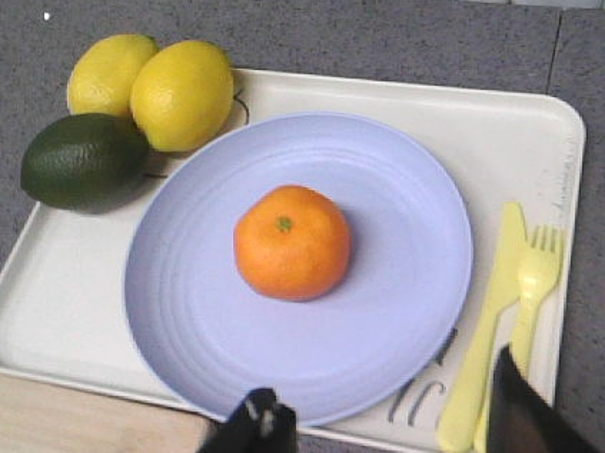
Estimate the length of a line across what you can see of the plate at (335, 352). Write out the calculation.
Real size: about 22.0 cm
Edges: (128, 254), (468, 280)
Size in the image = sqrt((468 - 128)^2 + (280 - 254)^2) = 341 px
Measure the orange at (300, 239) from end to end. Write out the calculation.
Real size: about 7.0 cm
Edges: (250, 283), (337, 207)
Size in the image = sqrt((337 - 250)^2 + (283 - 207)^2) = 116 px
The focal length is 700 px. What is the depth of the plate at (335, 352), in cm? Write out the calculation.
Depth = focal length * real size / size in the image = 700 * 22.0 / 341 = 45.2 cm
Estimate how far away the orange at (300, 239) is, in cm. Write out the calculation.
Depth = focal length * real size / size in the image = 700 * 7.0 / 116 = 42.2 cm
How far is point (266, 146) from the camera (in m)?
0.516
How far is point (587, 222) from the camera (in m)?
0.466
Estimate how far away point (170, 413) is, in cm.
42.8
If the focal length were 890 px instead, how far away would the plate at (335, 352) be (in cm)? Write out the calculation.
Depth = focal length * real size / size in the image = 890 * 22.0 / 341 = 57.4 cm
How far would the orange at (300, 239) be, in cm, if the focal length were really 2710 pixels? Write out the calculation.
Depth = focal length * real size / size in the image = 2710 * 7.0 / 116 = 163.5 cm
